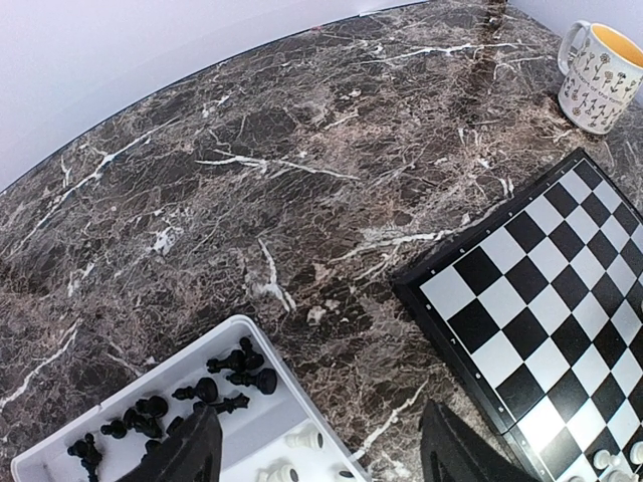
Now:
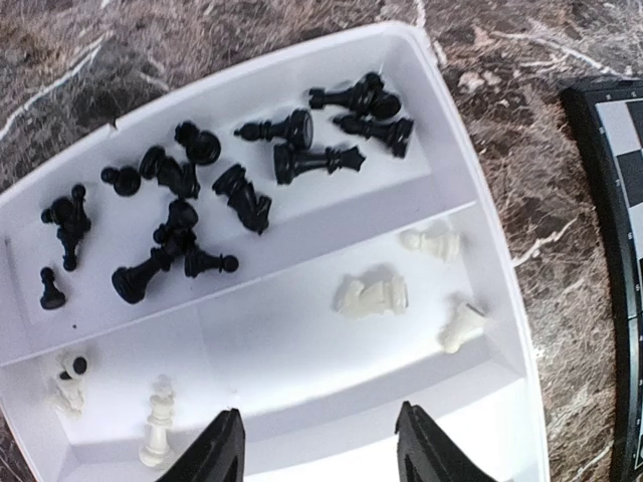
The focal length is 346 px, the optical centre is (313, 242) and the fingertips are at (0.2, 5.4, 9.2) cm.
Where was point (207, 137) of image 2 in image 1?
[158, 400]
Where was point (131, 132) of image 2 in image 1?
[112, 406]
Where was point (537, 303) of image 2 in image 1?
[407, 453]
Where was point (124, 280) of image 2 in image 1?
out of view
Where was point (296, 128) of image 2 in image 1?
[203, 391]
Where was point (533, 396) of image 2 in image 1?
out of view
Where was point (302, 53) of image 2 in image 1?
[199, 346]
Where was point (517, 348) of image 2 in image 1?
out of view
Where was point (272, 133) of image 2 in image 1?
[192, 394]
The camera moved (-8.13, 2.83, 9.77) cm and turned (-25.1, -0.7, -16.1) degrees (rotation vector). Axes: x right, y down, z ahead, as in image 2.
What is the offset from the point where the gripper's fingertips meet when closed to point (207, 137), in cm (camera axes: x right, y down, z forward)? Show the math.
In image 1: (158, 400)
Lens distortion: too large to triangulate
Depth ≈ 15.4 cm
Right of the camera ≈ -5.0 cm
Down from the camera ≈ -5.0 cm
Offset = (right, down, depth) − fingertips = (-5.0, -5.0, 15.4) − (0.2, 5.4, 9.2) = (-5.2, -10.4, 6.2) cm
Is that point where the fingertips would close? no
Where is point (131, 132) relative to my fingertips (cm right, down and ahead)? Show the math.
In image 1: (112, 406)
Lens distortion: too large to triangulate
Depth ≈ 13.1 cm
Right of the camera ≈ -7.9 cm
Down from the camera ≈ -4.8 cm
Offset = (right, down, depth) − fingertips = (-7.9, -4.8, 13.1) − (0.2, 5.4, 9.2) = (-8.1, -10.2, 3.9) cm
Is that point where the fingertips would close? no
